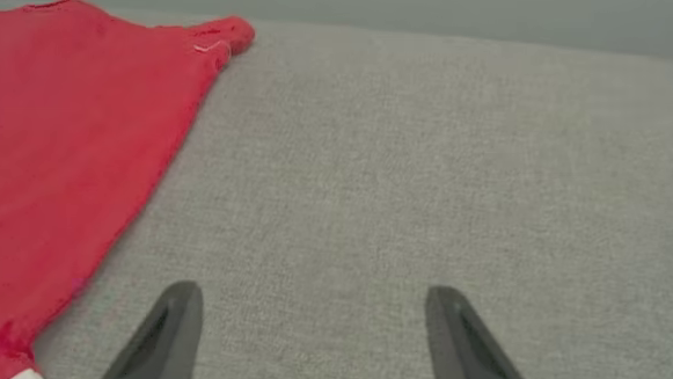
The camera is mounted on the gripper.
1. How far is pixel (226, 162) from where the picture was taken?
roughly 30.3 cm
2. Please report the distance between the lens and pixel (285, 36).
roughly 42.4 cm
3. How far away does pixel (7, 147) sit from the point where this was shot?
roughly 29.7 cm
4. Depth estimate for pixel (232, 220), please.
roughly 27.2 cm
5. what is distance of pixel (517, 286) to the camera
roughly 25.4 cm
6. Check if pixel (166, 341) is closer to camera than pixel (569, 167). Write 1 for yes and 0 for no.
1
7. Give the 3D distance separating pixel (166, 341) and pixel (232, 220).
roughly 18.8 cm
